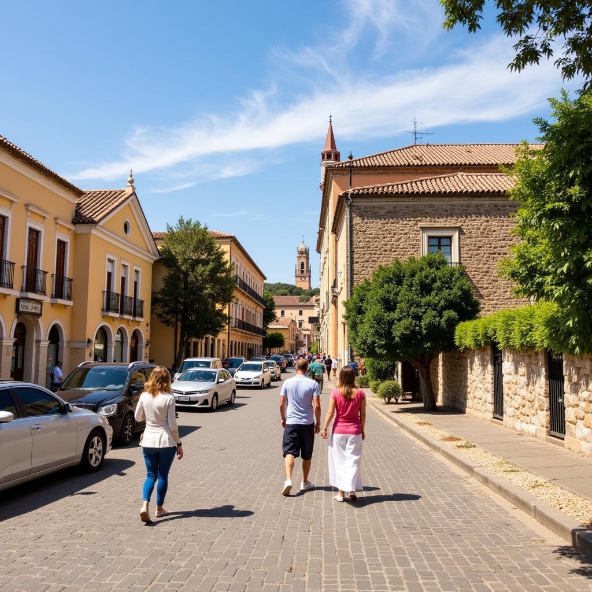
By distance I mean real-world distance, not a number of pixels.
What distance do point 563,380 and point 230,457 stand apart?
6.39 meters

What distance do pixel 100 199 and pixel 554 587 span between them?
2875 cm

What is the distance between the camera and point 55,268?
79.4 feet

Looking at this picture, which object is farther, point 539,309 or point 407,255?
point 407,255

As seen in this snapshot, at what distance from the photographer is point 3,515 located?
246 inches

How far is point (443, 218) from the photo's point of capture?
27328mm

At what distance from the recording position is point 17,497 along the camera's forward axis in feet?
23.5

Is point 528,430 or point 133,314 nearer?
point 528,430

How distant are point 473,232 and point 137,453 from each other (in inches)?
832

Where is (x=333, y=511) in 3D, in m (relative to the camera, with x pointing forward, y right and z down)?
(6.47, 0.44, 2.52)

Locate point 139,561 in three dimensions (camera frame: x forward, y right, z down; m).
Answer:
(4.73, -1.34, 2.27)

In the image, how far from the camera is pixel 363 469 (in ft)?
29.3

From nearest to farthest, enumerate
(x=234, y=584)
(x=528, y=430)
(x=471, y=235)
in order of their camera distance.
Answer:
(x=234, y=584), (x=528, y=430), (x=471, y=235)

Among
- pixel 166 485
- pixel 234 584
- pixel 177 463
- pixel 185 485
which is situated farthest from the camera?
pixel 177 463

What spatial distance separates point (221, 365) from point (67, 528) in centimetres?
1907

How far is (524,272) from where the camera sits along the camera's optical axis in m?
8.48

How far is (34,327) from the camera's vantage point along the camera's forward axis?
2231 cm

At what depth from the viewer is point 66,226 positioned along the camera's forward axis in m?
24.8

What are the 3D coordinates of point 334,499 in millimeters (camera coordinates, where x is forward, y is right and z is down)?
(7035, 489, 2592)

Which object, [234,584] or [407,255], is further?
[407,255]

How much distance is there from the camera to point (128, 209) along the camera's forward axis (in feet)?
101

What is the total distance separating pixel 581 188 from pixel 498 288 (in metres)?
21.8

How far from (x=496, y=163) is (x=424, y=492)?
30520mm
